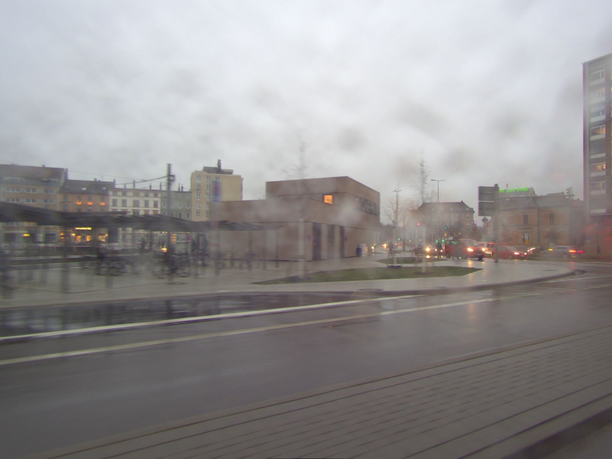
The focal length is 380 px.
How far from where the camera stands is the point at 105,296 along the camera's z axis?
9607mm

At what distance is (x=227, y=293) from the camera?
36.6ft

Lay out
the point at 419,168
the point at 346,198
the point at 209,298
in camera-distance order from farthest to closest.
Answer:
the point at 346,198 → the point at 419,168 → the point at 209,298

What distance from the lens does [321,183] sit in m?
37.2

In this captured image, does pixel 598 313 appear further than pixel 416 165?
No

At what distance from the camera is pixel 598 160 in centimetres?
7541

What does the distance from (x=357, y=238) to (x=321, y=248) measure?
9728mm

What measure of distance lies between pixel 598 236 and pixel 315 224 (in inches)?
2401

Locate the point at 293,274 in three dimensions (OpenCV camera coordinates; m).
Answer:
(-0.59, 2.14, 18.91)

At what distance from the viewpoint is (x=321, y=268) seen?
22.1 metres

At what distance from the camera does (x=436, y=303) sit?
8.66 m

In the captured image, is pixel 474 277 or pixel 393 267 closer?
pixel 474 277

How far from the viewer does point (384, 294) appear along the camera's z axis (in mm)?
10237

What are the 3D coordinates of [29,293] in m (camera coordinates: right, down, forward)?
(-7.82, 1.74, 10.72)

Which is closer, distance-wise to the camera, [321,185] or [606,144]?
[321,185]

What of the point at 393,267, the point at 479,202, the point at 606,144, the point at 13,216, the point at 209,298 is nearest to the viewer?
the point at 209,298

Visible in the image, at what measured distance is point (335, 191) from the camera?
36.7 metres

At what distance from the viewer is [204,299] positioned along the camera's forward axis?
438 inches

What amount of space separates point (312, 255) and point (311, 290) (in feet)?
61.8

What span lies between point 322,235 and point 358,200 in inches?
422

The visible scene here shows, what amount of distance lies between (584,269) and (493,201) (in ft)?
133

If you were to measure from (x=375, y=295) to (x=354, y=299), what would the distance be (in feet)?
2.73

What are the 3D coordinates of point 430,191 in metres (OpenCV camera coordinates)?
(6.09, -1.79, 18.33)
